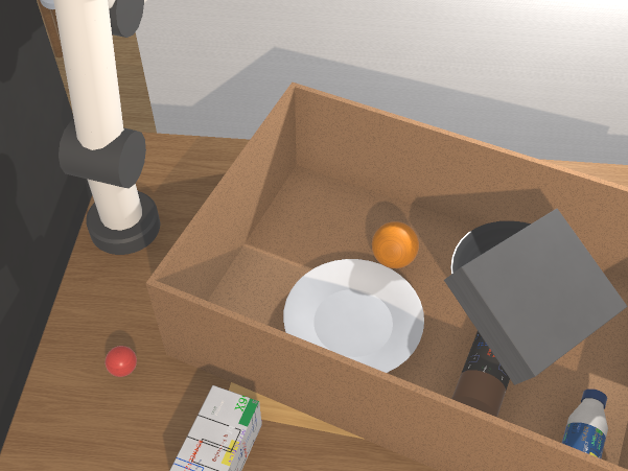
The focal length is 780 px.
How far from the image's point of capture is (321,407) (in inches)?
38.35

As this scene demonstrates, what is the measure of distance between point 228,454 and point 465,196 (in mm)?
520

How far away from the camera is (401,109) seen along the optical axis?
153.0cm

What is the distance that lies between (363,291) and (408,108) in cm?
53.8

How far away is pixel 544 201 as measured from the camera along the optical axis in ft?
3.604

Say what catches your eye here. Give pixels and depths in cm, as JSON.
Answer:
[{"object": "plate", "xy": [356, 312], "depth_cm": 109.7}, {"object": "box", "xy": [535, 296], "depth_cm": 93.5}, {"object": "ball", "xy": [120, 361], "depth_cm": 101.3}]

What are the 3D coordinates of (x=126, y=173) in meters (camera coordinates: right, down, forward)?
(-0.252, -0.083, 1.053)

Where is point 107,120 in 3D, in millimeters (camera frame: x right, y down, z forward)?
(-266, -148, 1004)

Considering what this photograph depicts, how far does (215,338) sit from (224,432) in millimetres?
113

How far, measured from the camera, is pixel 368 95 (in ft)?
4.955

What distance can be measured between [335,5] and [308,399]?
0.719 metres

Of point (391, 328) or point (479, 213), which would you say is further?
point (479, 213)

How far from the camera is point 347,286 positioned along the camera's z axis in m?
1.122

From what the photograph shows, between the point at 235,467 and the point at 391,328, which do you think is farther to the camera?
the point at 391,328

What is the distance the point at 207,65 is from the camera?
148.8 centimetres

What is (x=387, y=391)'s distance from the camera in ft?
2.846

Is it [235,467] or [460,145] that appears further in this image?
[460,145]

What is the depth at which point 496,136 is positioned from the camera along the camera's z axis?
1.563 meters
